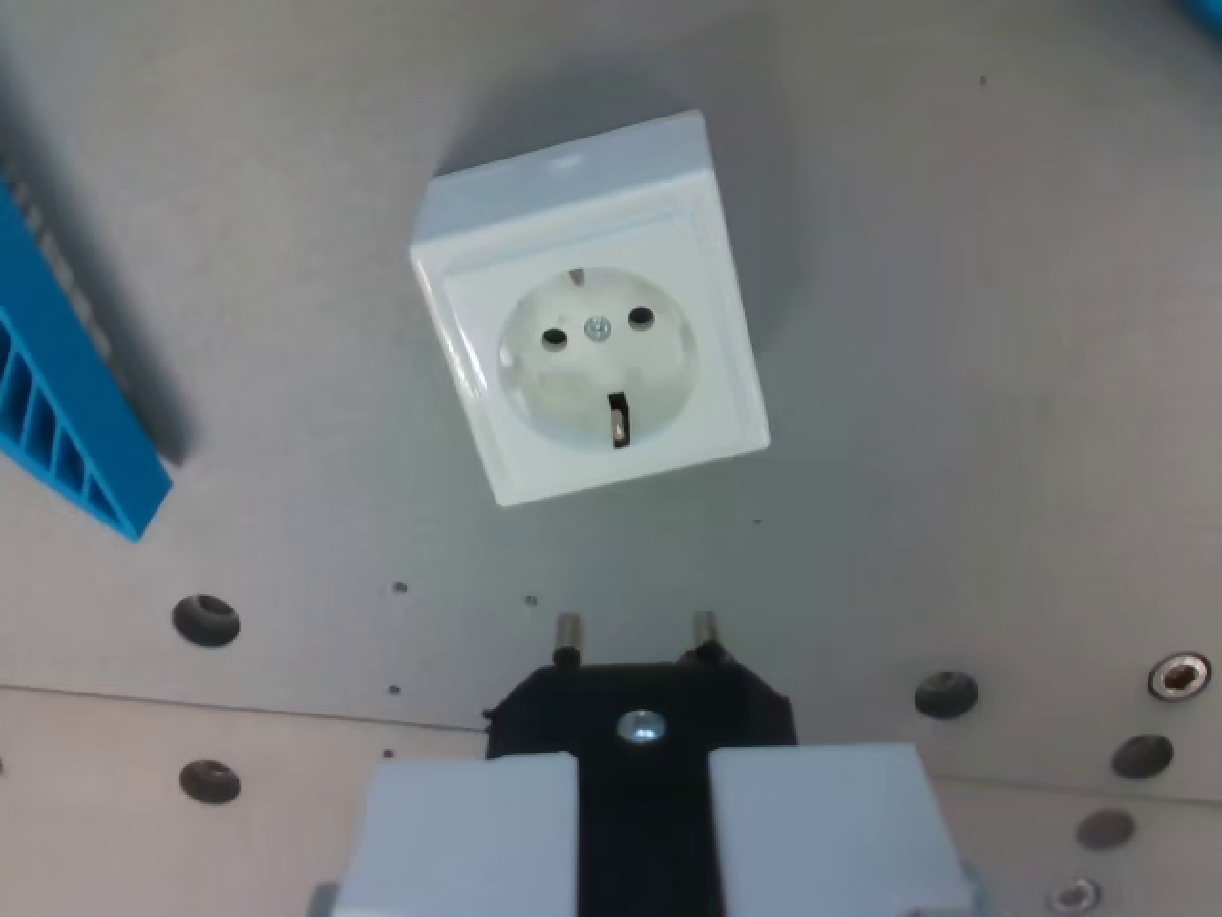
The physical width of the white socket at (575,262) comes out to 58 mm.
